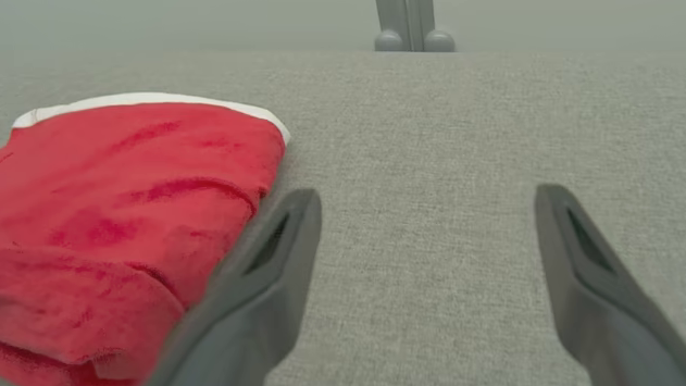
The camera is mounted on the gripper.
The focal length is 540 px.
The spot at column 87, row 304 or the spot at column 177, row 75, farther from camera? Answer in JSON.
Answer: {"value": "spot at column 177, row 75"}
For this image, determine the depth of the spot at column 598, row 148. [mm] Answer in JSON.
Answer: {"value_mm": 279}
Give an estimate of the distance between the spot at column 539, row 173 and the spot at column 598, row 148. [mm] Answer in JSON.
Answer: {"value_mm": 39}
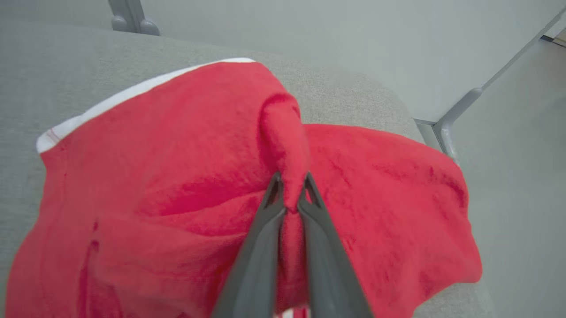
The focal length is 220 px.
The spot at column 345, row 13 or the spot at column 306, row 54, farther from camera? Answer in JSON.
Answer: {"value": "spot at column 306, row 54"}
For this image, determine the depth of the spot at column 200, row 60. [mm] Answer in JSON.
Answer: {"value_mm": 273}
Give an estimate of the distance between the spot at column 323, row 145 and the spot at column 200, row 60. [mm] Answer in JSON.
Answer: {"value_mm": 194}
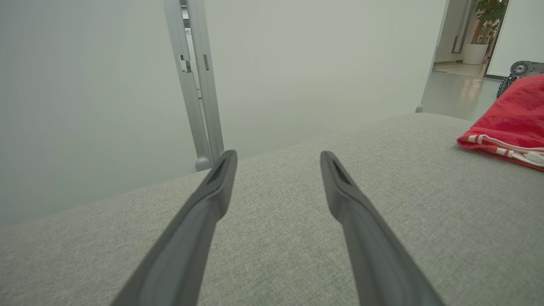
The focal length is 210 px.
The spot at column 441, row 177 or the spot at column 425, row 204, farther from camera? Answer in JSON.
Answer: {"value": "spot at column 441, row 177"}
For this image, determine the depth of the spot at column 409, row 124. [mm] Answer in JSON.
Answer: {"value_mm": 419}
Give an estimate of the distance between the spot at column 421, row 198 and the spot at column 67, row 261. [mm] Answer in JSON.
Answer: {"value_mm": 321}
